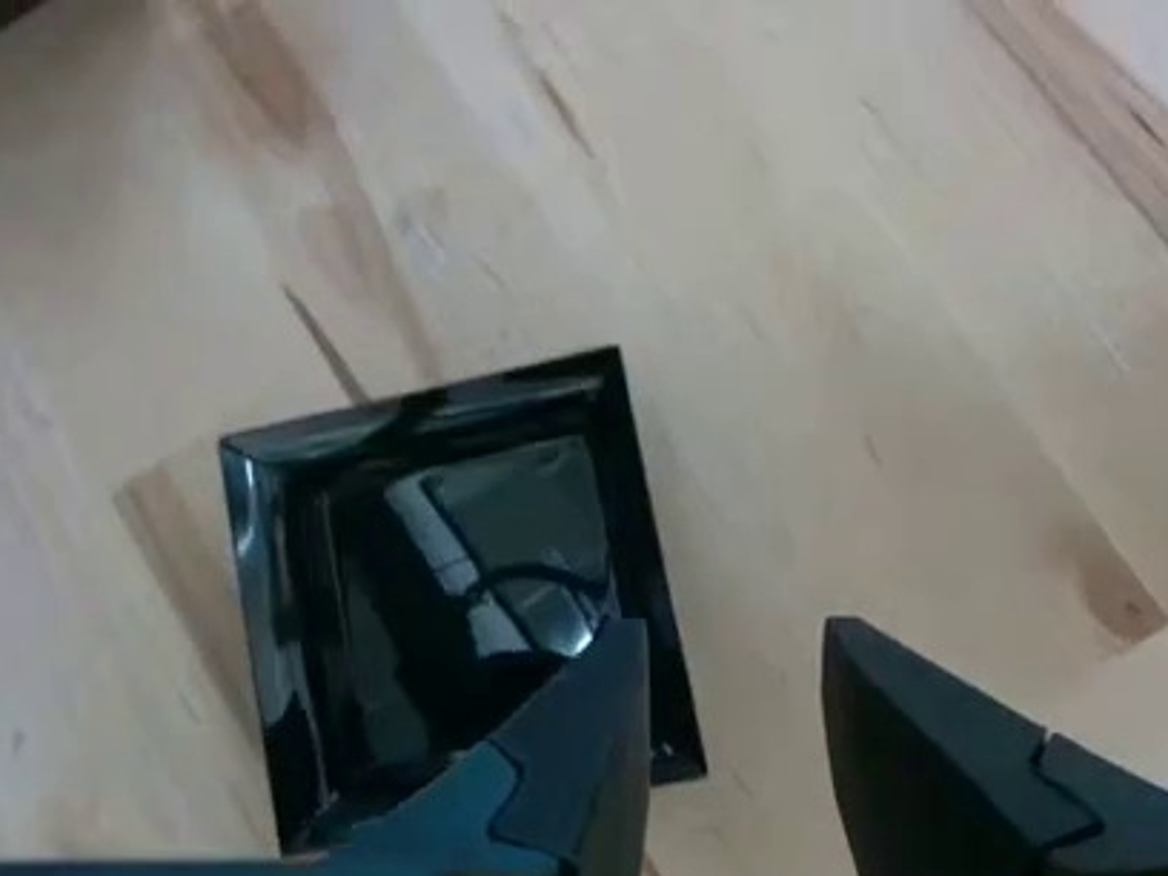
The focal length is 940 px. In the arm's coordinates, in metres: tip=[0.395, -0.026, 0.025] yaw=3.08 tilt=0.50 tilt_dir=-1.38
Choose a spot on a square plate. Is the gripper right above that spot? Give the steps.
Square plate: pixel (679, 742)
Where the gripper would land: (769, 660)
Gap right in the picture: about -0.012 m
Gap up in the picture: about -0.011 m
Picture right, in the arm's axes = (cos(yaw), sin(yaw)) = (cos(3.08), sin(3.08)) = (-0.998, 0.062)
Picture up, in the arm's axes = (-sin(yaw), cos(yaw)) = (-0.062, -0.998)
Move = gap right * picture right + gap up * picture up = -0.012 * (-0.998, 0.062) + (-0.011) * (-0.062, -0.998) = (0.013, 0.010) m
New position = tip + move = (0.395, -0.026) + (0.013, 0.010) = (0.408, -0.016) m
Length of the move = sqrt(0.013^2 + 0.010^2) = 0.016 m
Lined up (within 0.02 m)? 0.016 < 0.02, so yes
